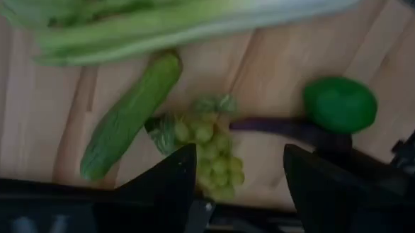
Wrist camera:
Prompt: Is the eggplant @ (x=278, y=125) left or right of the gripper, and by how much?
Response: Right 2.4 inches.

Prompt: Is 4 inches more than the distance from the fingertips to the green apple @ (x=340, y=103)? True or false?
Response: False.

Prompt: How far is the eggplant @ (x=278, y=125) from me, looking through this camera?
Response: 11.5 inches.

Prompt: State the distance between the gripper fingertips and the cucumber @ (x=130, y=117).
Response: 5.7 inches.

